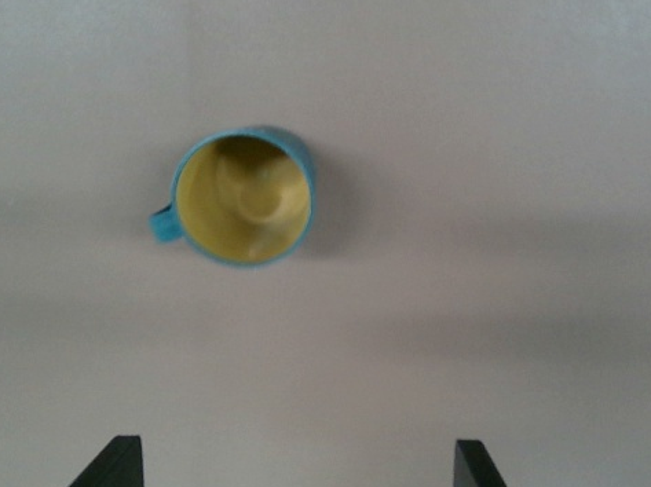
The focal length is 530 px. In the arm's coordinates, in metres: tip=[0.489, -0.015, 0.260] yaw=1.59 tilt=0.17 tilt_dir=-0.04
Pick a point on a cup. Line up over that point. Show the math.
Cup: pixel (242, 187)
Spot straight below the gripper: (324, 238)
Offset right in the picture ≈ -0.061 m
Offset up in the picture ≈ 0.041 m
Picture right, in the arm's axes = (cos(yaw), sin(yaw)) = (cos(1.59), sin(1.59)) = (-0.019, 1.000)
Picture up, in the arm's axes = (-sin(yaw), cos(yaw)) = (-1.000, -0.019)
Move = offset right × picture right + offset up × picture up = -0.061 × (-0.019, 1.000) + 0.041 × (-1.000, -0.019) = (-0.040, -0.062) m
New position = tip + move = (0.489, -0.015) + (-0.040, -0.062) = (0.449, -0.077) m
Length of the move = √((-0.040)² + (-0.062)²) = 0.074 m
Lined up already (within 0.02 m)? 0.074 ≥ 0.02, so no
